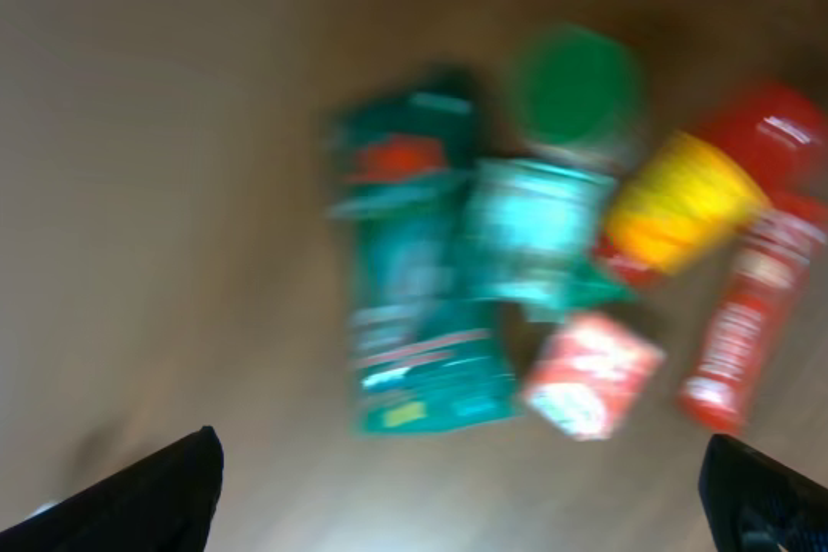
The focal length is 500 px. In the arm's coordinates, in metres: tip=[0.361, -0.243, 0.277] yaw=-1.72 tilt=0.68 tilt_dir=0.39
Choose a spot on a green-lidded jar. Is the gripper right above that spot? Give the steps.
Green-lidded jar: pixel (577, 86)
Going straight down, the gripper lands at: (611, 378)
Gap right in the image ≈ -0.009 m
Gap up in the image ≈ 0.182 m
Image right, in the arm's axes = (cos(yaw), sin(yaw)) = (cos(-1.72), sin(-1.72)) = (-0.149, -0.989)
Image up, in the arm's axes = (-sin(yaw), cos(yaw)) = (0.989, -0.149)
Move = gap right × image right + gap up × image up = -0.009 × (-0.149, -0.989) + 0.182 × (0.989, -0.149) = (0.181, -0.018) m
Goal = tip + move = (0.361, -0.243) + (0.181, -0.018) = (0.542, -0.261) m
Length of the move = √(0.181² + (-0.018)²) = 0.182 m
Lined up (within 0.02 m)? 0.182 ≥ 0.02, so no
